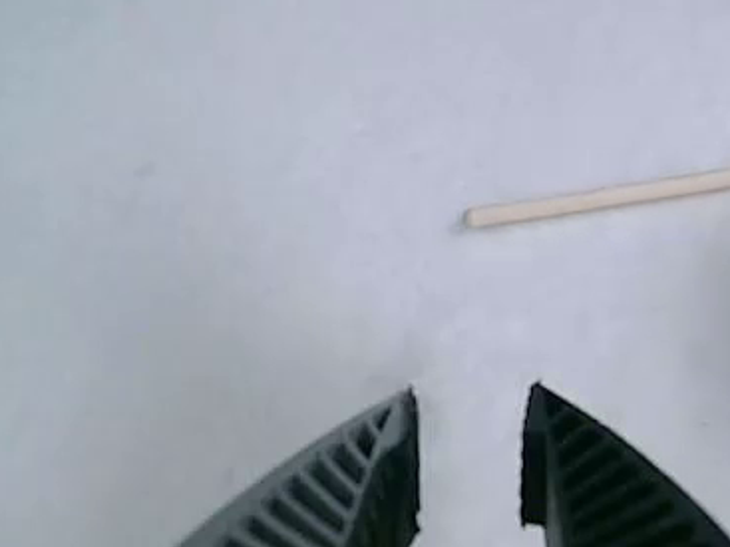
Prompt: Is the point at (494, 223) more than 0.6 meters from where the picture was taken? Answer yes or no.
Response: No

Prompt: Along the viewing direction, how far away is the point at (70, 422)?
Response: Depth: 25.4 centimeters.

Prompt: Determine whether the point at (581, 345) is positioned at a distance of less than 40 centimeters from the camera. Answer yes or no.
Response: Yes

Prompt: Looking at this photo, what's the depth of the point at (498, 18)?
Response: The camera is 29.6 centimeters from the point at (498, 18).

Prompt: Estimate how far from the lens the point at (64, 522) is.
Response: I'd estimate 23.8 centimeters.

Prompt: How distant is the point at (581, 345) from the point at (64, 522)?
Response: About 13.8 centimeters, straight-line.

